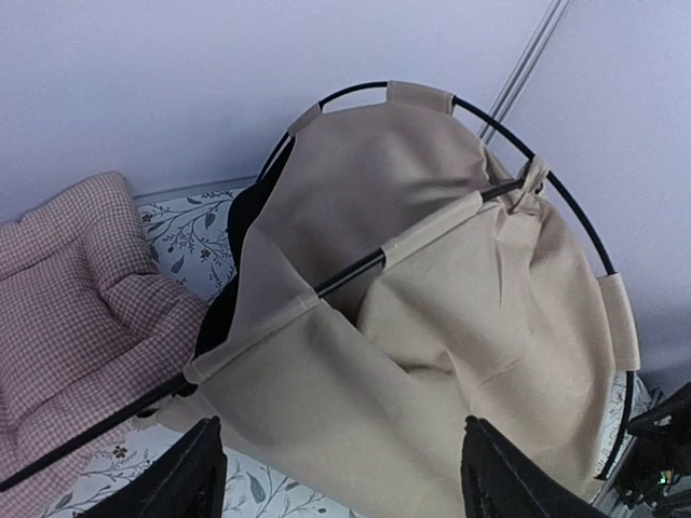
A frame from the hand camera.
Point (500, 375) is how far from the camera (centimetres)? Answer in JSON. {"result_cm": 21.1}
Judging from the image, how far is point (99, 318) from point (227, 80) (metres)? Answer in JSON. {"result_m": 0.338}
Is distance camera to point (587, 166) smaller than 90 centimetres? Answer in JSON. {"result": true}
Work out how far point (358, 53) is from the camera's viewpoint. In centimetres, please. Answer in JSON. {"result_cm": 50.7}
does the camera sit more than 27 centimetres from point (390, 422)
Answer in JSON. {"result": false}
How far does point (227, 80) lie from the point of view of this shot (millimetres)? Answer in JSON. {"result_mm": 441}
